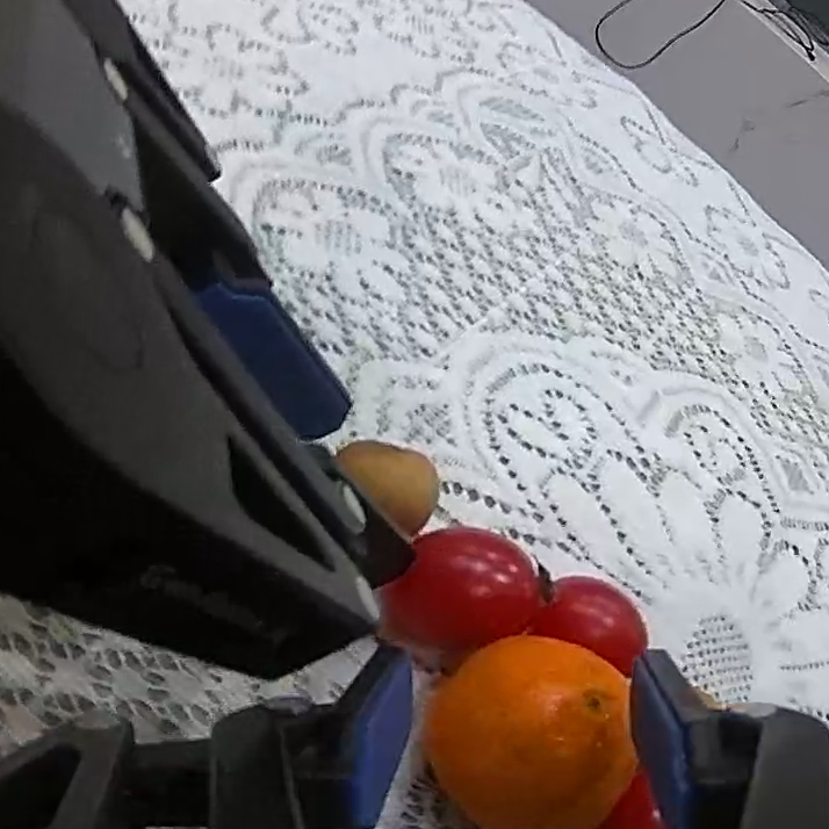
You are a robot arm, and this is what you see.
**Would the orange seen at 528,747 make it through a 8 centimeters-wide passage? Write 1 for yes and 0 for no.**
1

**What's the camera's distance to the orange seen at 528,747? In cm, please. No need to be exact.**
approx. 16 centimeters

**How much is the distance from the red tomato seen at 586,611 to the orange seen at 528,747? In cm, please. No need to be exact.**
approx. 5 centimeters

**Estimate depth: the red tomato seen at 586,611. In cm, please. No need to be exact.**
approx. 20 centimeters

